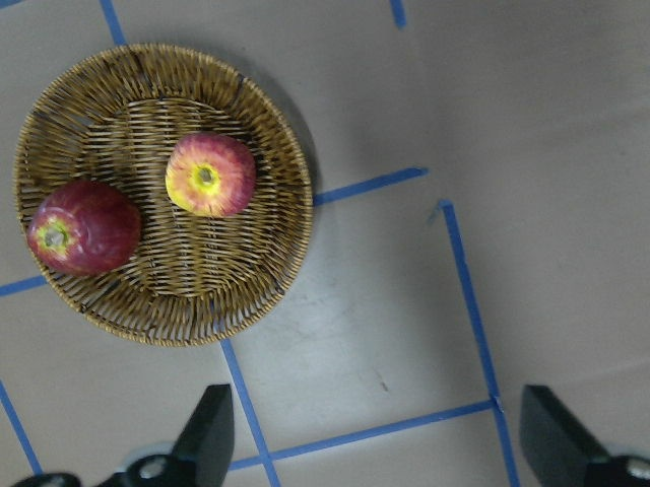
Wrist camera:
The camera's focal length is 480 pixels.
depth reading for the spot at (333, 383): 18.6 inches
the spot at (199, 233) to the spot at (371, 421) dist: 10.0 inches
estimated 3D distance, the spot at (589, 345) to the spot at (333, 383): 9.9 inches
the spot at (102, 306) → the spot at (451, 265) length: 12.8 inches
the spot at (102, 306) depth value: 17.2 inches
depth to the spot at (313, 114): 16.3 inches
